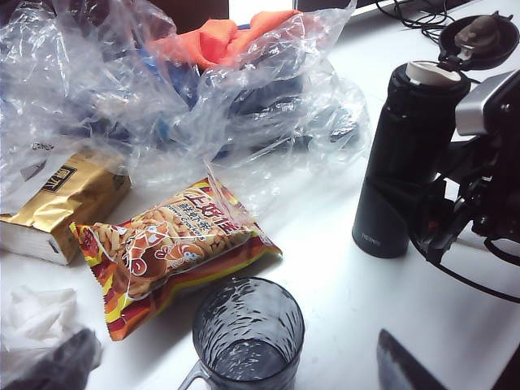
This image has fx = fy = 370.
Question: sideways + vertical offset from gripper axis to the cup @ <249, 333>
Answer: The alignment correction needed for the cup @ <249, 333> in the gripper's frame is 8 mm to the left and 179 mm down.

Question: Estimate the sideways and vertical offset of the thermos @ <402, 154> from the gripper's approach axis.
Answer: The alignment correction needed for the thermos @ <402, 154> in the gripper frame is 124 mm to the right and 45 mm down.

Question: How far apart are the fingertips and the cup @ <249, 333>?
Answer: Close to 238 mm.

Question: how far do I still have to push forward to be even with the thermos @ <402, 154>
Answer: Around 234 mm to go.

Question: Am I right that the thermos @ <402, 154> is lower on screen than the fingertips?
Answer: No.

